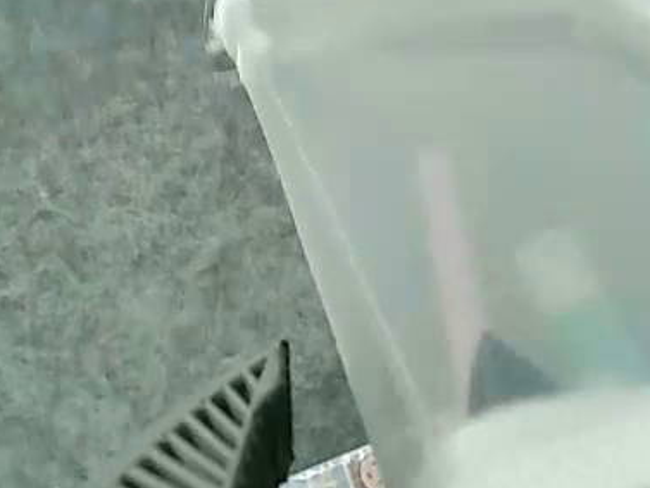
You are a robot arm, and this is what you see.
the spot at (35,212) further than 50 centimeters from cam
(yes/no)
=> No.
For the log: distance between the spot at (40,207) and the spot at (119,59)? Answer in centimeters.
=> 5.5 centimeters.
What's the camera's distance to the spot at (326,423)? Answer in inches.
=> 8.1 inches.
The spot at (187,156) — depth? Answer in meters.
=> 0.241 meters.
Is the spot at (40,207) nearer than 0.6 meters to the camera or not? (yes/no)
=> Yes.
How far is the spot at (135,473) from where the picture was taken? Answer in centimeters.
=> 9.6 centimeters.
